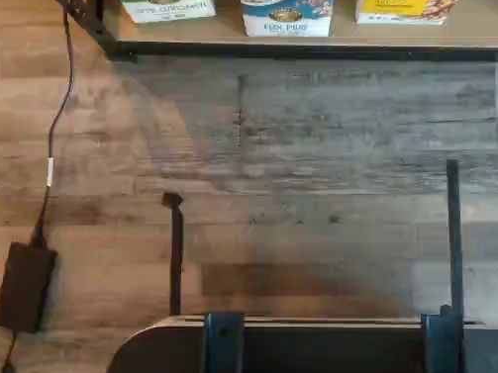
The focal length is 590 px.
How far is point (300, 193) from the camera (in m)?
0.996
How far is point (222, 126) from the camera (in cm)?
100.0
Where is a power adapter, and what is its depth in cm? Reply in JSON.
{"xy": [30, 263], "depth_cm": 98.8}
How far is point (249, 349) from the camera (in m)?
0.669
